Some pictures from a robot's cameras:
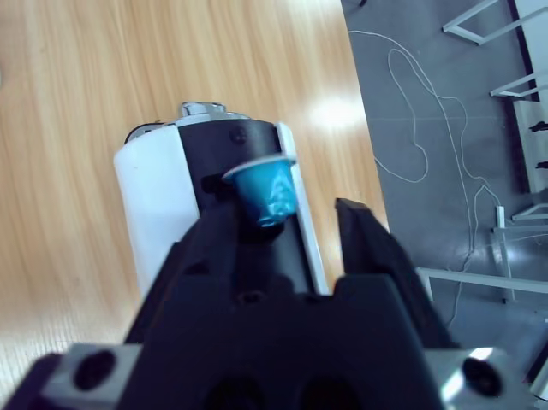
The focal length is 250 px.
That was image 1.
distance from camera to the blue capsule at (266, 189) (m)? Maybe 0.11 meters.
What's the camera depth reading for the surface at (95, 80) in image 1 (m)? Somewhere near 0.27 meters.
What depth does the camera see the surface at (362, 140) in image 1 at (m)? I'd say 0.48 meters.
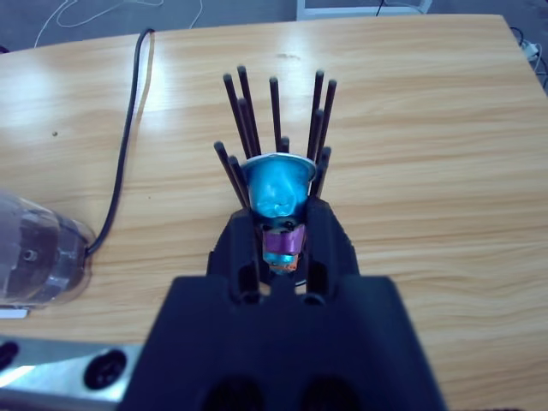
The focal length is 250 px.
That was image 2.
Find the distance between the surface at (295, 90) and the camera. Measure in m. It's roughly 0.36 meters from the lens.
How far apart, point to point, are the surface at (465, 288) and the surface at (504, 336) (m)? I'd say 0.06 meters.
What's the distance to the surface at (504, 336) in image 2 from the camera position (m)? I'd estimate 0.25 meters.
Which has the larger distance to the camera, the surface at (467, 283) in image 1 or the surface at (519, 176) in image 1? The surface at (519, 176) in image 1 is farther.
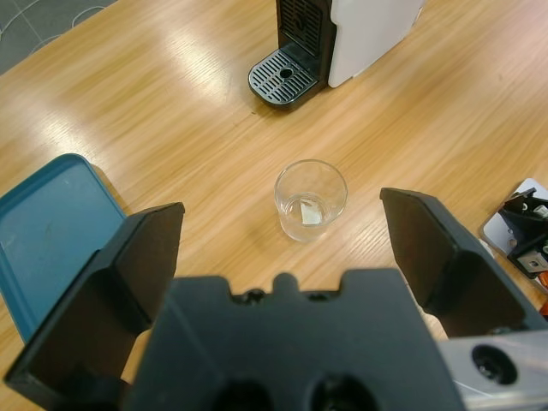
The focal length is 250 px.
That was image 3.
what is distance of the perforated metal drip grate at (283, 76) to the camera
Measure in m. Close to 0.36 meters.
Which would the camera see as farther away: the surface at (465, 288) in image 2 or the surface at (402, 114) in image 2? The more distant is the surface at (402, 114) in image 2.
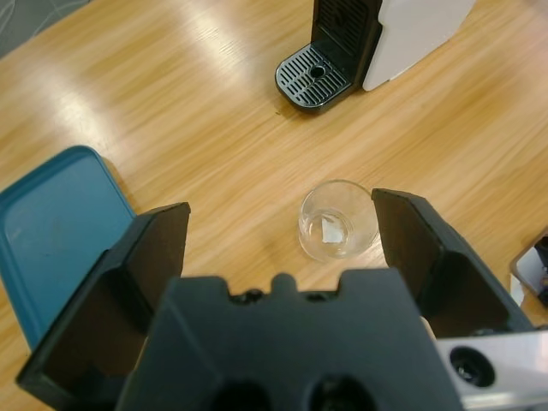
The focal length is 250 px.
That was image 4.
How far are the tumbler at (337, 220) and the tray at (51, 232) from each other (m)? They're about 0.35 meters apart.
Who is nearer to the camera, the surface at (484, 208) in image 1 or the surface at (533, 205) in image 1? the surface at (484, 208) in image 1
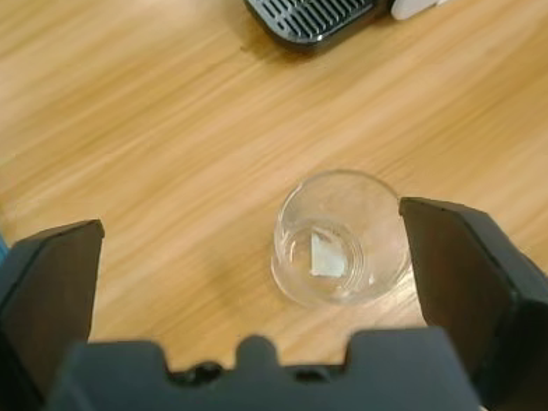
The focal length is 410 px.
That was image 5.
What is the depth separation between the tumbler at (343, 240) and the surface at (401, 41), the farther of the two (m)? Roughly 0.05 meters.
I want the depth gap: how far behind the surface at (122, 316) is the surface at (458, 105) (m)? The surface at (458, 105) sits 0.07 meters further back.
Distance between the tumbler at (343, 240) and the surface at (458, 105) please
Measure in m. Somewhere around 0.14 meters.
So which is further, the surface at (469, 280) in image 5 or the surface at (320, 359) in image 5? It's the surface at (320, 359) in image 5.
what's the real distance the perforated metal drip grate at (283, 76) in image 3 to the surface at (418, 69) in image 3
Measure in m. Roughly 0.21 meters.
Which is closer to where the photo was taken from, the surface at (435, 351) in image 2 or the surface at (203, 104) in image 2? The closer one is the surface at (435, 351) in image 2.
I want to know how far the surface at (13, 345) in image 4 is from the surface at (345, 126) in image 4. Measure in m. 0.48 meters or so.
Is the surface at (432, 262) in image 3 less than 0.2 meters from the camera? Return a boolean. True
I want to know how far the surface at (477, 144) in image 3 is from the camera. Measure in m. 0.35 meters, roughly.
